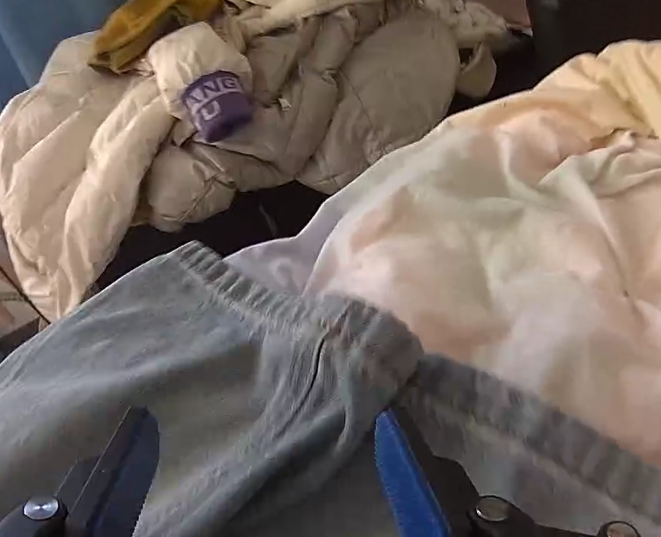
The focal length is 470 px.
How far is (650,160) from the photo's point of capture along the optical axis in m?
0.22

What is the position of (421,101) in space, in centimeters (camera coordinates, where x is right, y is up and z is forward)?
(13.3, 23.4, 62.6)

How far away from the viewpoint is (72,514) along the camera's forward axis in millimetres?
67

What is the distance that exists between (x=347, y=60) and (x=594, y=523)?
629 millimetres

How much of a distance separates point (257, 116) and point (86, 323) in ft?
1.41

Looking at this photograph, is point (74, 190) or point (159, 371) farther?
point (74, 190)

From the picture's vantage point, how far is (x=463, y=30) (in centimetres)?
70.4

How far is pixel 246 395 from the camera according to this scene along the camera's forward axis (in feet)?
0.56

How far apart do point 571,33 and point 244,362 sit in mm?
578

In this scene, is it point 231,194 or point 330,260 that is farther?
point 231,194

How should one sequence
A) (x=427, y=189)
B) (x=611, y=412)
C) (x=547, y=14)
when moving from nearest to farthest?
(x=611, y=412) → (x=427, y=189) → (x=547, y=14)

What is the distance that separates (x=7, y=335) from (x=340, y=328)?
5.450ft

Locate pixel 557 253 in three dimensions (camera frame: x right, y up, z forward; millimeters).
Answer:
(107, 8, 202)

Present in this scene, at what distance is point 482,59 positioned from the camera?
0.66m

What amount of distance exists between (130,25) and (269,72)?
0.807 feet

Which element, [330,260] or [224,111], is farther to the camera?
[224,111]

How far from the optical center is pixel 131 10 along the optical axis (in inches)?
24.72

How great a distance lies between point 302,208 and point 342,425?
578mm

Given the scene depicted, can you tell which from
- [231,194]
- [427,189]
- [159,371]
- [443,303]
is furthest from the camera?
[231,194]

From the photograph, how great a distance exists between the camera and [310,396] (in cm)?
15.9

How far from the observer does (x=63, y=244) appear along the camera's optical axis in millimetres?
633

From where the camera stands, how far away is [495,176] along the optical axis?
24.8 cm

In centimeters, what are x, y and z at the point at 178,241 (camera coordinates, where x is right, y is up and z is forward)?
(-23.2, 4.3, 69.8)
